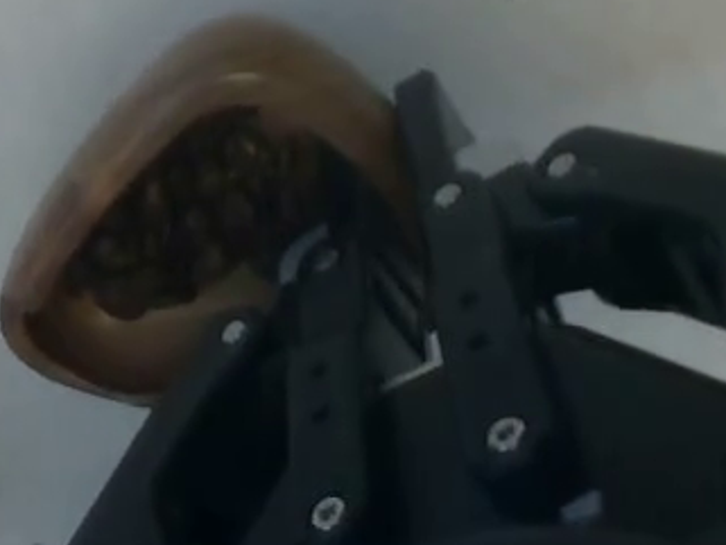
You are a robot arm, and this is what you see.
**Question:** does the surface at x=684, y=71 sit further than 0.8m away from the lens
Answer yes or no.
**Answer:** No

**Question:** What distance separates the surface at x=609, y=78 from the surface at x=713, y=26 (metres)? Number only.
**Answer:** 0.025

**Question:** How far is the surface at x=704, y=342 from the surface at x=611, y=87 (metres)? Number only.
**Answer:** 0.087

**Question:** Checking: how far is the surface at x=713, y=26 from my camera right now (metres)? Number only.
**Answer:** 0.328

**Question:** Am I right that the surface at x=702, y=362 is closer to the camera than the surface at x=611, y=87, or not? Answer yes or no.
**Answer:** No

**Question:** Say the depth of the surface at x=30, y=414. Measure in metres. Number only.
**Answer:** 0.420

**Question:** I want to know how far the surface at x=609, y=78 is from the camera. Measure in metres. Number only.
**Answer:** 0.338

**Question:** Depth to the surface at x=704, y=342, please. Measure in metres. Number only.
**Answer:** 0.389

